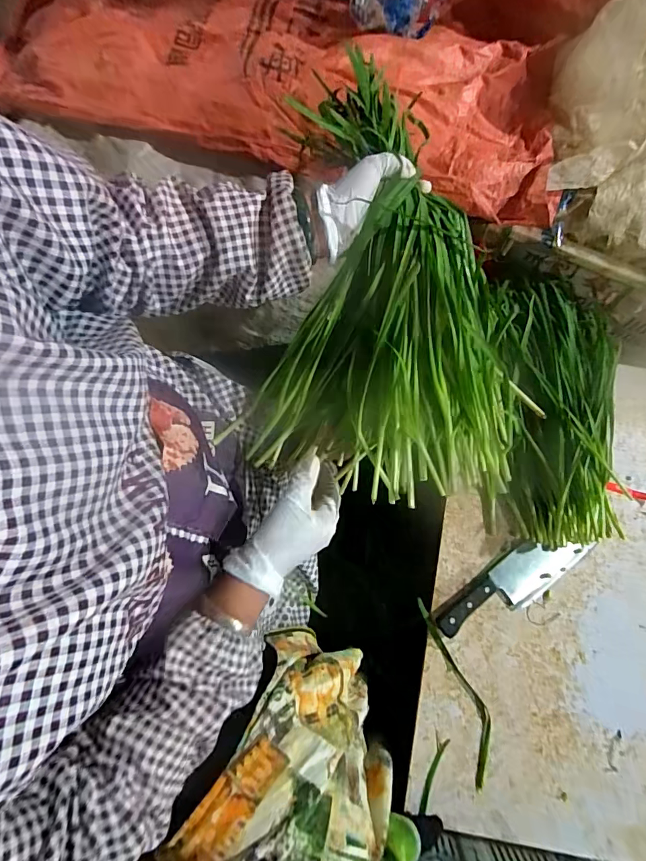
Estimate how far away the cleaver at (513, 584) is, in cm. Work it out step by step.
Edges: (448, 639), (594, 542)
Real size ≈ 24.8 cm
Size in pixels = √((594 - 448)² + (639 - 542)²) = 175 px
Focal length ≈ 430 px
Depth = focal length × real size / size in pixels = 430 × 24.8 / 175 = 60.9 cm
